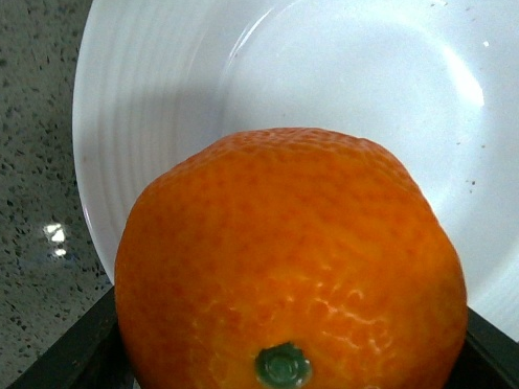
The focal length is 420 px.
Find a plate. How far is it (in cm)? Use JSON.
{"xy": [433, 60], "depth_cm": 16.5}
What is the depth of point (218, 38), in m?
0.140
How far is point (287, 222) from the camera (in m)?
0.065
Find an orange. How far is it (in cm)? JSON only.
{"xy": [291, 297], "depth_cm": 6.3}
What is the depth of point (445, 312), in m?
0.069
